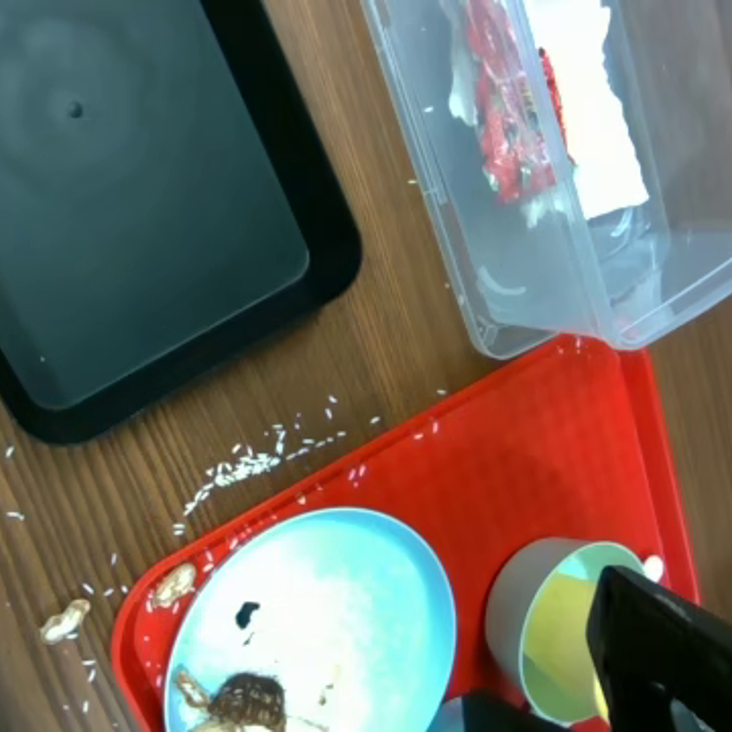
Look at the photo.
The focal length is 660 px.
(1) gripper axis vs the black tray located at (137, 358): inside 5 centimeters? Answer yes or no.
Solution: no
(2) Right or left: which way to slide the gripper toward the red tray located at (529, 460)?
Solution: right
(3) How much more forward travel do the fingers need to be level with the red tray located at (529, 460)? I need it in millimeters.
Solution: about 305 millimeters
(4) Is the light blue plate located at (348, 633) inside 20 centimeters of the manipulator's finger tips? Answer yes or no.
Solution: no
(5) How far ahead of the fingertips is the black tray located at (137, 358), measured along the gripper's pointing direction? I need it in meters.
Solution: about 0.233 meters
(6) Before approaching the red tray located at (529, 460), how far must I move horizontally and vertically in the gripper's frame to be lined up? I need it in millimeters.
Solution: right: 173 millimeters, down: 182 millimeters
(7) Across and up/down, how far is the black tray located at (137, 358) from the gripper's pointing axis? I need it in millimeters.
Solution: left: 70 millimeters, down: 72 millimeters
